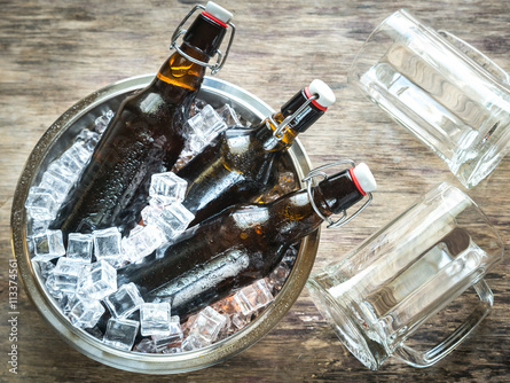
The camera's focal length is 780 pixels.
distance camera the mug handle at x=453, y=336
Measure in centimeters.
64.3
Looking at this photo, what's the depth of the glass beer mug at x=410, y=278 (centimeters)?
63.1
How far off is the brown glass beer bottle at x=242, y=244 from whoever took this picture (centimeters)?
60.6
